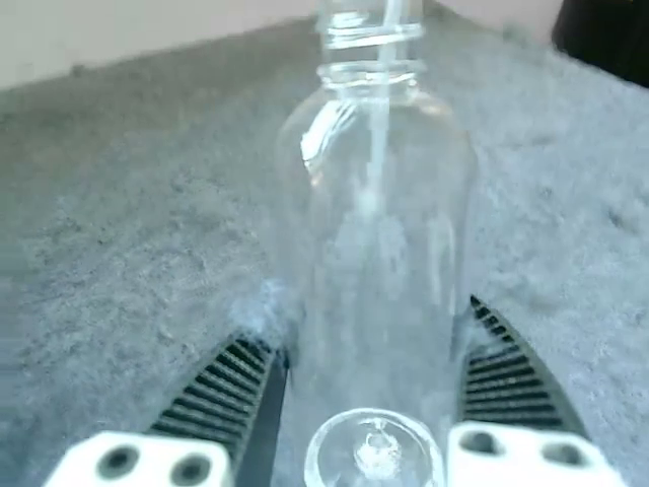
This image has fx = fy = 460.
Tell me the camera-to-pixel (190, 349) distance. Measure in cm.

about 23.1 cm

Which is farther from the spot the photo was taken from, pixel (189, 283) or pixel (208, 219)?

pixel (208, 219)

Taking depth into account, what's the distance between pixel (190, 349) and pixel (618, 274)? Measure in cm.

about 27.2 cm

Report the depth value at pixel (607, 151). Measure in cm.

about 41.5 cm

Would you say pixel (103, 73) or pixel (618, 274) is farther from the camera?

pixel (103, 73)

